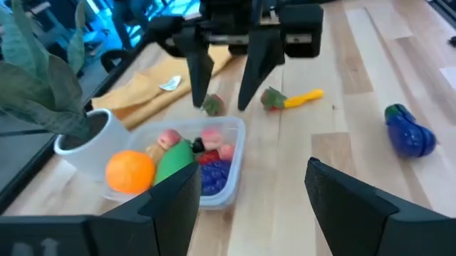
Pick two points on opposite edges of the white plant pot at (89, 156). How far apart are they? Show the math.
Physical size ≈ 9.1 cm
Opposite edges: (74, 165), (115, 116)
Size in the image = √((115 − 74)² + (165 − 116)²) = 64 px
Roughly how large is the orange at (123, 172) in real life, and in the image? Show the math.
Physical size ≈ 5.5 cm
Opposite edges: (105, 172), (154, 172)
Size in the image = 154 − 105 = 49 px
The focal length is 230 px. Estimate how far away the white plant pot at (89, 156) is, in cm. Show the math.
Distance = focal length × physical size ÷ size in the image = 230 × 9.1 ÷ 64 = 32.7 cm
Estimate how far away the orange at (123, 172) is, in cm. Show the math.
Distance = focal length × physical size ÷ size in the image = 230 × 5.5 ÷ 49 = 25.8 cm
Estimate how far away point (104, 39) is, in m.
3.577
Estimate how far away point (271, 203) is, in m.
0.263
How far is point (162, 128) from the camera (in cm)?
33.4
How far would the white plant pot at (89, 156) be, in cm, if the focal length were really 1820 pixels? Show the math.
Distance = focal length × physical size ÷ size in the image = 1820 × 9.1 ÷ 64 = 258.8 cm
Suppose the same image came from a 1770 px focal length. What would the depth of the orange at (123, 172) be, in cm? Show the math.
Distance = focal length × physical size ÷ size in the image = 1770 × 5.5 ÷ 49 = 198.7 cm
